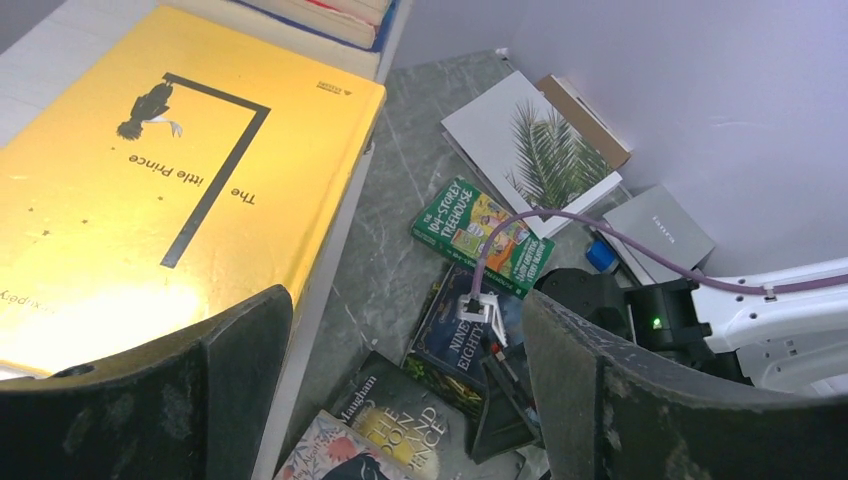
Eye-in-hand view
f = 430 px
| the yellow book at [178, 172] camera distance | 8 in |
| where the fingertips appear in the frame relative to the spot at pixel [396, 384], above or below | above |
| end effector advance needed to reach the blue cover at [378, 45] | 8 in |
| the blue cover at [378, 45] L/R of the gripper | left |
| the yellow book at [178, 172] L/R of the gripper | left |
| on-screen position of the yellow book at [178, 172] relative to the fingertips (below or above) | above |
